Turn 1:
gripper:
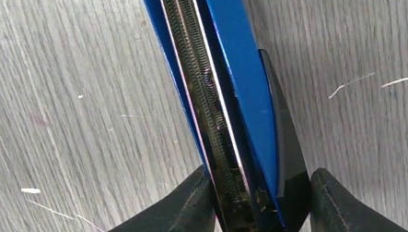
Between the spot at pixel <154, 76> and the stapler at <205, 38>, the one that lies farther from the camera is the spot at pixel <154, 76>.
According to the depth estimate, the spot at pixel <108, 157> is 18.4 cm from the camera.
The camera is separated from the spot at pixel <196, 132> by 12.5 cm.
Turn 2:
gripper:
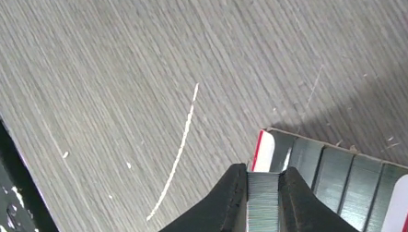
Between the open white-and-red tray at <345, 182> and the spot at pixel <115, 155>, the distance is 12.5 cm.
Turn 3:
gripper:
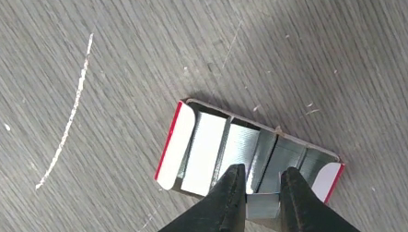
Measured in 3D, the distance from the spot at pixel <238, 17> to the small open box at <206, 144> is 5.2 cm.
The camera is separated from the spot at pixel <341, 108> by 15.6 cm.
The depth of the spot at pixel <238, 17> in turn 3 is 15.7 cm.
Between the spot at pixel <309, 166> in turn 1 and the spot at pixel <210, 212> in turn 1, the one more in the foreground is the spot at pixel <210, 212> in turn 1.
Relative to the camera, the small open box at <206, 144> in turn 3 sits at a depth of 16.5 cm.
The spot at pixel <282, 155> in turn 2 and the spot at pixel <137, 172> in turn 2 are 8.5 cm apart.
